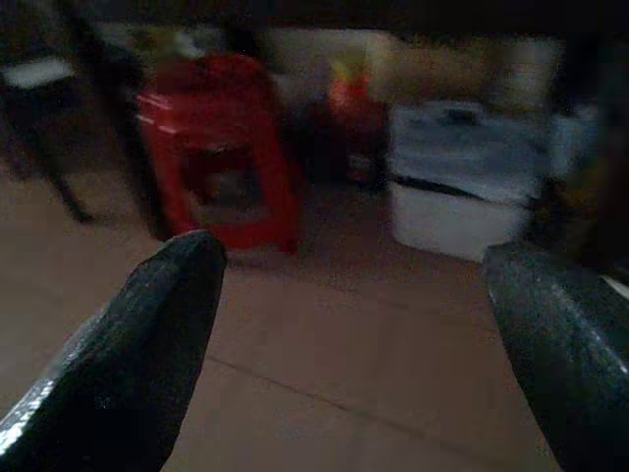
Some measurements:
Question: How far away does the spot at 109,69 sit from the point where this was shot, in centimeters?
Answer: 87.4 cm

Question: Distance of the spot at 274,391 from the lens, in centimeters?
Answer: 82.6 cm

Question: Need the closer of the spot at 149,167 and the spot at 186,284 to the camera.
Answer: The spot at 186,284

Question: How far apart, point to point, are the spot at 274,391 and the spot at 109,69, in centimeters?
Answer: 78.7 cm

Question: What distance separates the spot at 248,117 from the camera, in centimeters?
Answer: 85.8 cm

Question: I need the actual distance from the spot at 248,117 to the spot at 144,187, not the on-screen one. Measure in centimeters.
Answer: 37.6 cm

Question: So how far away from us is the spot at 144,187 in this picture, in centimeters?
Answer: 103.9 cm

